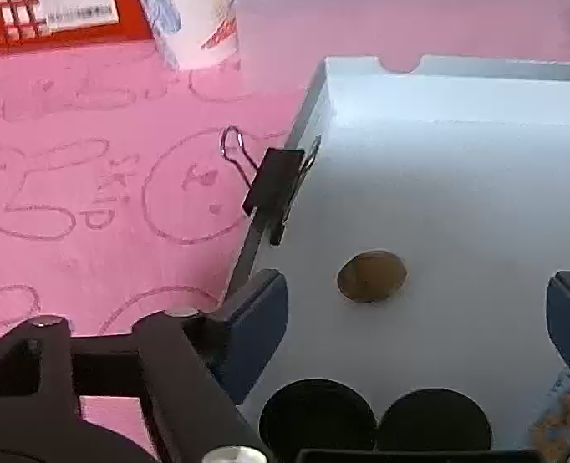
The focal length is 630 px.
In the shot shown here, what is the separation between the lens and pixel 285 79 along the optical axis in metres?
0.34

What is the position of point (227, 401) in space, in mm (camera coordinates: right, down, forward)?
(-8, 22, 80)

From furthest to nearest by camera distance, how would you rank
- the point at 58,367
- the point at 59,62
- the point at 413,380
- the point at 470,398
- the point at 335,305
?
the point at 59,62 > the point at 335,305 > the point at 413,380 > the point at 470,398 > the point at 58,367

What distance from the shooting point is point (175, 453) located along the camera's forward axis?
0.234 feet

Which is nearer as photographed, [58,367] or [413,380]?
[58,367]

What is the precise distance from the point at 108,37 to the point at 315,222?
25.5 cm

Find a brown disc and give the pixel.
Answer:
(372, 276)

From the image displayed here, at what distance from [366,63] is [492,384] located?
6.46 inches

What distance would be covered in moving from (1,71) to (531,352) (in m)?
0.39

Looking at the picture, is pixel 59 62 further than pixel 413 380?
Yes

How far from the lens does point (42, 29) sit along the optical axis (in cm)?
42.7

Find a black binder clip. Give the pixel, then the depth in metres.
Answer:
[279, 180], 0.230 metres

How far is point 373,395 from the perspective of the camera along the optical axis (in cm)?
19.6

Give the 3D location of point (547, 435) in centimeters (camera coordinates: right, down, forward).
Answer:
(7.3, 6.2, 16.4)

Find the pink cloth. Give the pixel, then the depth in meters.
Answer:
(6, 207), 0.299 meters

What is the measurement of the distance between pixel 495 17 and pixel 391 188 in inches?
5.98

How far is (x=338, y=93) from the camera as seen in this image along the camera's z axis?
0.29 metres

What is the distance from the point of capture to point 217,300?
23.8 centimetres

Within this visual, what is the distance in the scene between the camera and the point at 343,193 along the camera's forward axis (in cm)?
26.4

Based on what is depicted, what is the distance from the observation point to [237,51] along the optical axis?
371 millimetres
